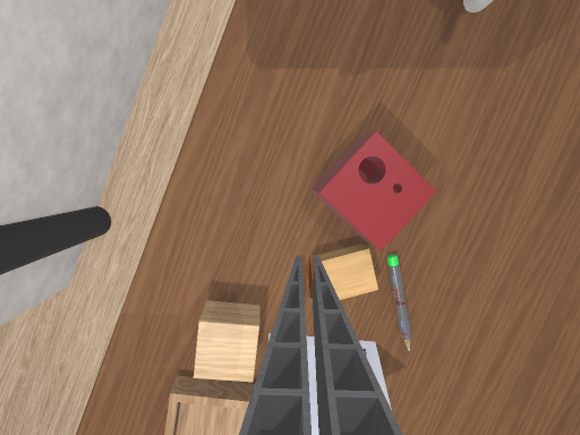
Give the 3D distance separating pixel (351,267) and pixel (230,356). 6 inches.
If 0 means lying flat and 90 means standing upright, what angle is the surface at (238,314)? 90 deg.
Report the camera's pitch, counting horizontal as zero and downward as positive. 82 deg.
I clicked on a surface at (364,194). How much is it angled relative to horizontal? 0 deg.
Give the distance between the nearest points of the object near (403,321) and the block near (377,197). 1 inch.
